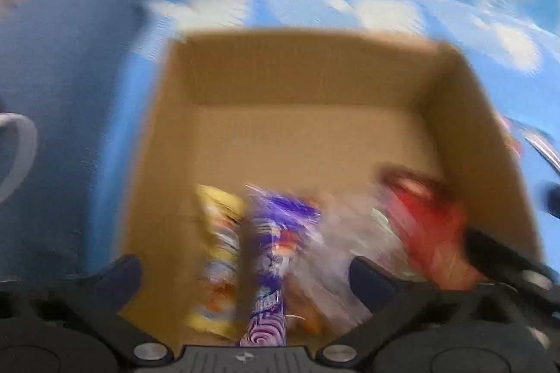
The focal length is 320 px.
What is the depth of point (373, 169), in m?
0.306
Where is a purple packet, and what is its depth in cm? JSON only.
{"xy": [285, 222], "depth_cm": 26.0}
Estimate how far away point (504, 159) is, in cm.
20.1
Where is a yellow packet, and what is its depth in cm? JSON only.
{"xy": [213, 313], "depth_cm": 23.2}
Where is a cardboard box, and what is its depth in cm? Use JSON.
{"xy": [297, 110], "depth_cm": 34.4}
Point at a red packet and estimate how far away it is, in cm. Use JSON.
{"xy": [424, 214], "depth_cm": 26.6}
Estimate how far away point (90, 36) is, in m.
0.324
